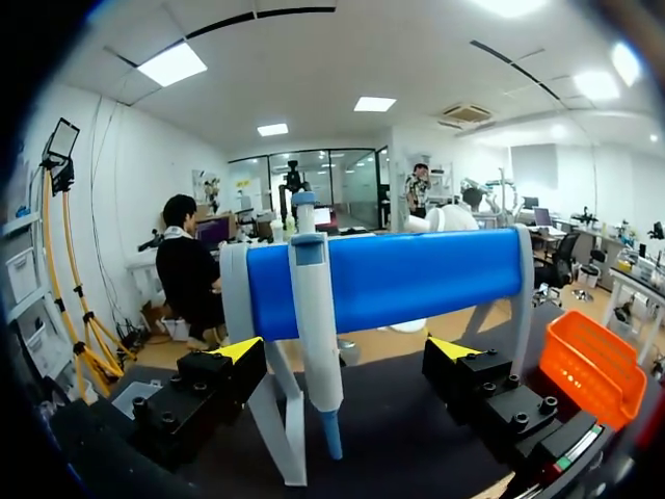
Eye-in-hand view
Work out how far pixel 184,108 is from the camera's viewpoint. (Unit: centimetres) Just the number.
189.9

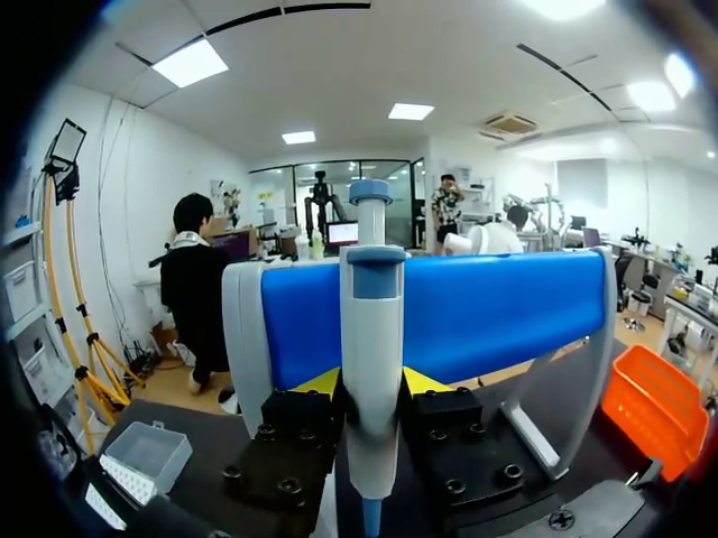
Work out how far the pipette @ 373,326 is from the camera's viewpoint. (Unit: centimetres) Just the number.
8.5

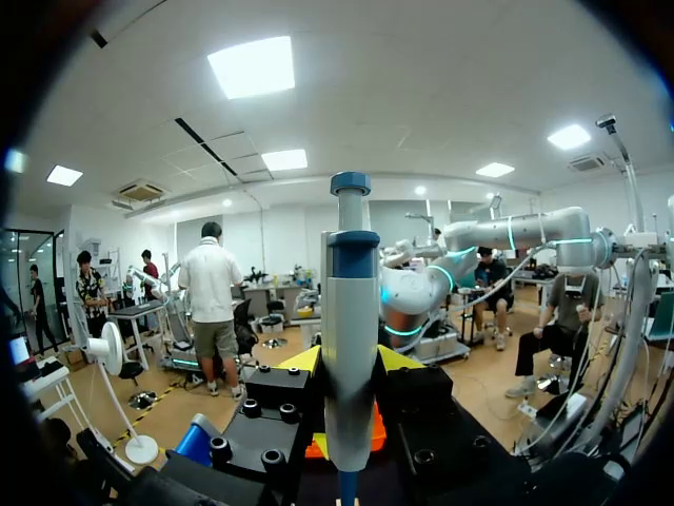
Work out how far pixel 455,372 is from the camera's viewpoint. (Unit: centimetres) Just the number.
185.8

